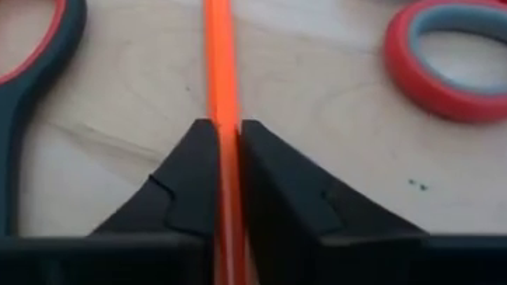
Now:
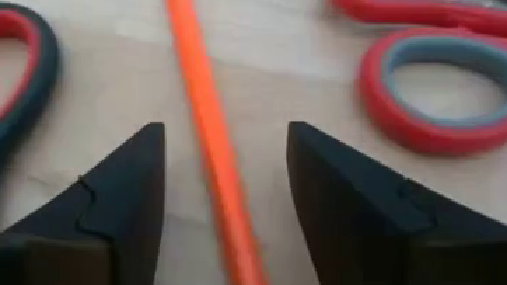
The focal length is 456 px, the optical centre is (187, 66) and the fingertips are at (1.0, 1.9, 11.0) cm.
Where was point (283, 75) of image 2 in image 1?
[307, 38]
